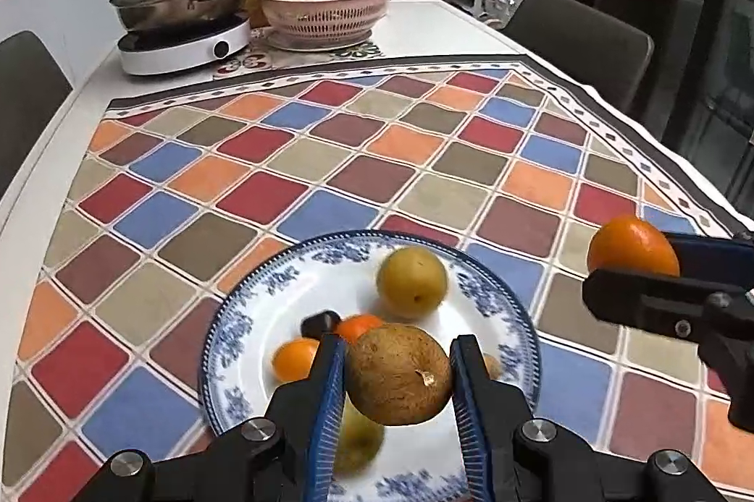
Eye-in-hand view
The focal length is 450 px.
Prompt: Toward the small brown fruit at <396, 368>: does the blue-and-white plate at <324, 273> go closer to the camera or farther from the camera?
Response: Closer

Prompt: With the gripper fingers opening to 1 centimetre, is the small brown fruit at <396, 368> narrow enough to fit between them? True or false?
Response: False

